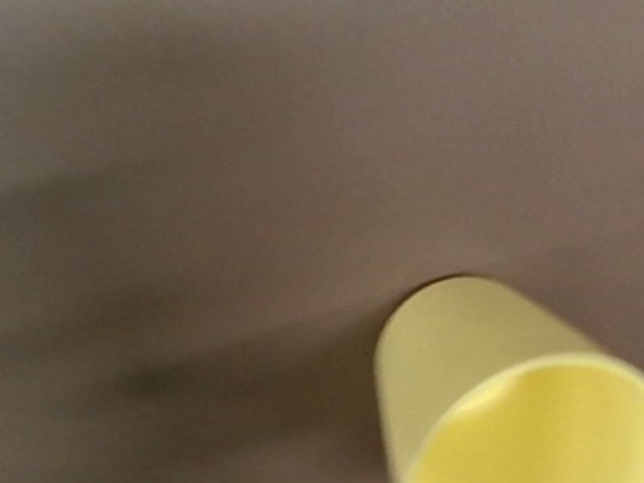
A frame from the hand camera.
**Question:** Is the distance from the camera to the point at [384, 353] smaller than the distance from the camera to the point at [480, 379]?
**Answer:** No

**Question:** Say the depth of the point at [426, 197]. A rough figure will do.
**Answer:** 27 cm

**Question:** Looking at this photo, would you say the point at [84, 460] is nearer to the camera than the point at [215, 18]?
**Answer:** No

